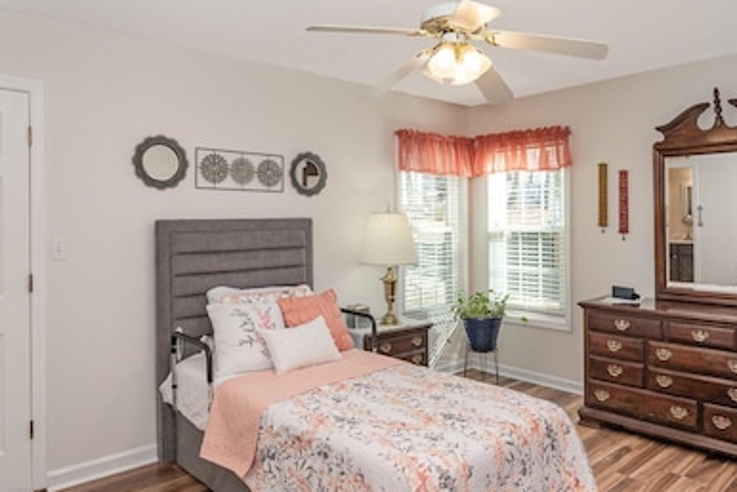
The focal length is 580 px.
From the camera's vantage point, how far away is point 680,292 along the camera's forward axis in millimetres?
3960

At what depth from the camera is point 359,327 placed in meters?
4.40

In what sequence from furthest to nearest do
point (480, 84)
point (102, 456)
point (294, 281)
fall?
point (294, 281)
point (102, 456)
point (480, 84)

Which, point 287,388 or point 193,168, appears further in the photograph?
point 193,168

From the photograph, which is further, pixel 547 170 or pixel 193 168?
pixel 547 170

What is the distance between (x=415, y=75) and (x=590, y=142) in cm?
152

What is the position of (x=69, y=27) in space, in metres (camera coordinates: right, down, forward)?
(-1.65, -1.22, 3.31)

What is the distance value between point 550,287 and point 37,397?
12.4 ft

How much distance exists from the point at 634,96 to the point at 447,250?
6.80ft

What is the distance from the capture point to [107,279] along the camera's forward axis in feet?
11.4

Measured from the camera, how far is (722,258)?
3750mm

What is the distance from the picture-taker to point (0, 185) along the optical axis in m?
3.13

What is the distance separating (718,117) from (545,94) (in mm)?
1466

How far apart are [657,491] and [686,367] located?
2.82 feet

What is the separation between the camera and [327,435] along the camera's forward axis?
2.31m

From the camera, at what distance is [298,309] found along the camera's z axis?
11.6 feet

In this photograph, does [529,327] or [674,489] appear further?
[529,327]

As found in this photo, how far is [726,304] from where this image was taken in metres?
3.70

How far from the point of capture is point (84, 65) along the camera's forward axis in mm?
3360

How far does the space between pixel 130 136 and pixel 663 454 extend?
12.4 feet

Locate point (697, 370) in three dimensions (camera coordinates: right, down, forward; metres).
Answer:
(2.05, 0.78, 3.46)

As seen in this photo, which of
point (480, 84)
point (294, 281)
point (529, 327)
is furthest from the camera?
point (529, 327)

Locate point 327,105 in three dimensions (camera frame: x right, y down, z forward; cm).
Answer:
(-30, -107, 440)
